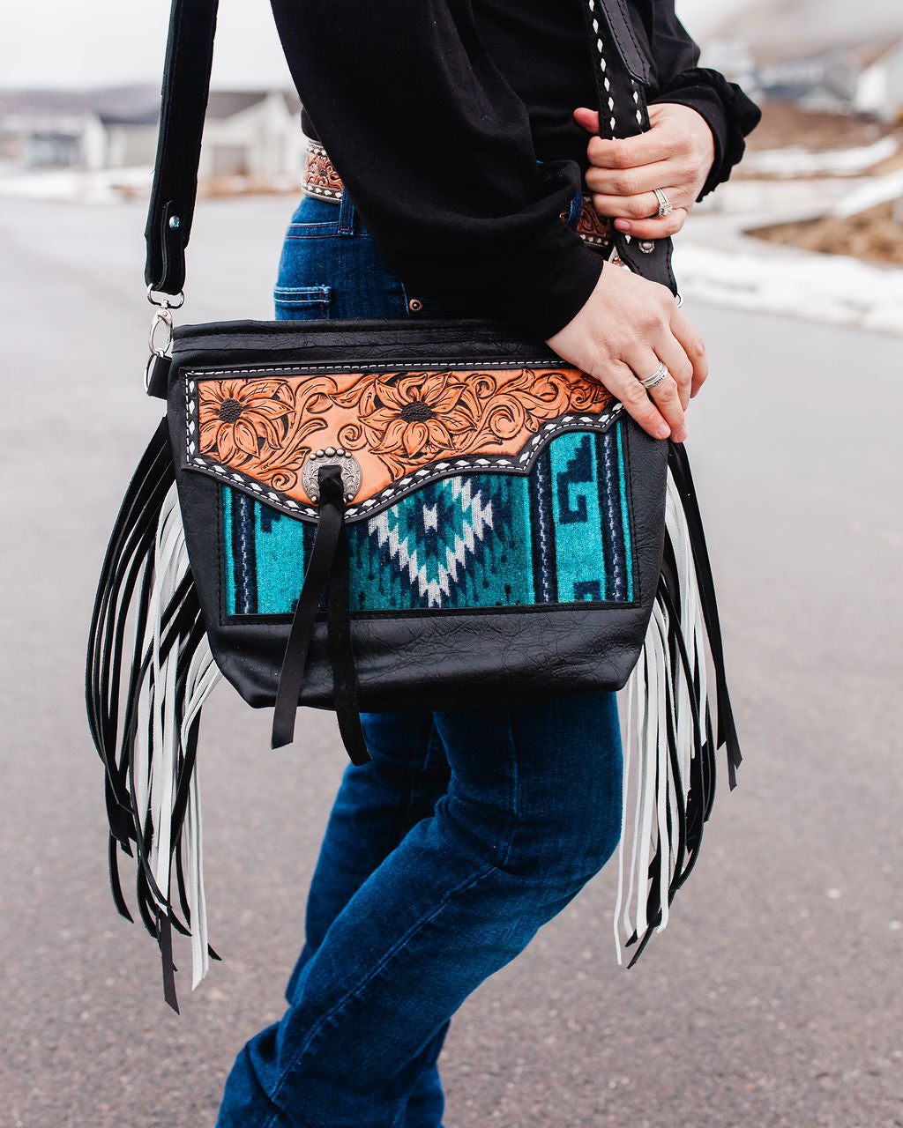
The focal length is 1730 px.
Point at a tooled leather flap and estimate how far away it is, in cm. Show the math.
Location: (379, 426)
Edge pixels: (186, 439), (620, 409)
Apparent size = sqrt((620 - 186)**2 + (439 - 409)**2) = 435 px
Actual size ~ 26.2 cm
Distance = focal length * actual size / apparent size = 1730 * 26.2 / 435 = 104.2 cm
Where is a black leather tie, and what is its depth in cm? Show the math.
Location: (338, 624)
Edge pixels: (331, 466), (351, 761)
Apparent size = sqrt((351 - 331)**2 + (761 - 466)**2) = 296 px
Actual size ~ 17.4 cm
Distance = focal length * actual size / apparent size = 1730 * 17.4 / 296 = 101.7 cm
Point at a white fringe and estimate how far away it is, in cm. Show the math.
Location: (170, 732)
Edge pixels: (170, 488), (194, 986)
Apparent size = sqrt((194 - 170)**2 + (986 - 488)**2) = 499 px
Actual size ~ 32.9 cm
Distance = focal length * actual size / apparent size = 1730 * 32.9 / 499 = 114.1 cm
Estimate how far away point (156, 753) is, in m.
1.138
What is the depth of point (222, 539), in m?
1.035
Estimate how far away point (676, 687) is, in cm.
115.4
